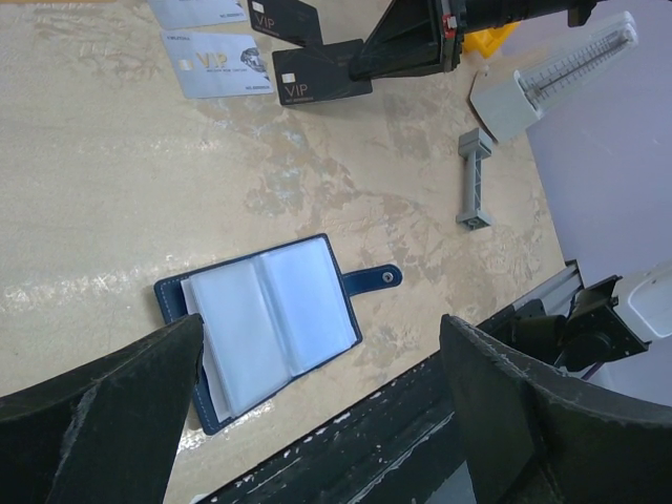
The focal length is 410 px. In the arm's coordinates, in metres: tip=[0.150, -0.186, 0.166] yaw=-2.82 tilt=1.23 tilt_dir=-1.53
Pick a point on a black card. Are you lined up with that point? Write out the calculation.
Black card: at (320, 77)
Where the gripper would land if lowered vertically: (175, 345)
Offset right in the picture ~ 0.092 m
Offset up in the picture ~ 0.240 m
Picture right, in the arm's axes = (cos(yaw), sin(yaw)) = (cos(-2.82), sin(-2.82)) = (-0.949, -0.316)
Picture up, in the arm's axes = (-sin(yaw), cos(yaw)) = (0.316, -0.949)
Move = offset right * picture right + offset up * picture up = 0.092 * (-0.949, -0.316) + 0.240 * (0.316, -0.949) = (-0.011, -0.257) m
Target = tip + move = (0.150, -0.186) + (-0.011, -0.257) = (0.139, -0.443) m
Length of the move = sqrt((-0.011)**2 + (-0.257)**2) = 0.257 m
Lined up (within 0.02 m)? 0.257 >= 0.02, so no
